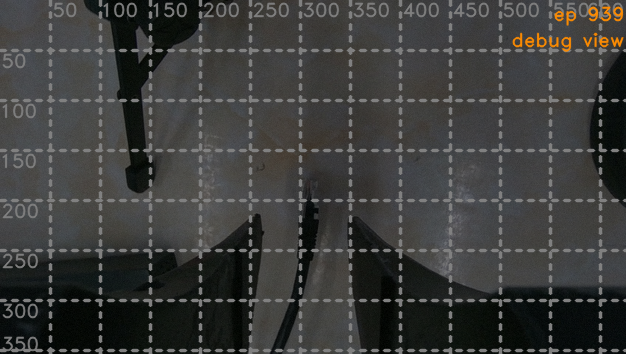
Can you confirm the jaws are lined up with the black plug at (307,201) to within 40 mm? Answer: Yes.
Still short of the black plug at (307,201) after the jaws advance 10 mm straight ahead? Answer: Yes.
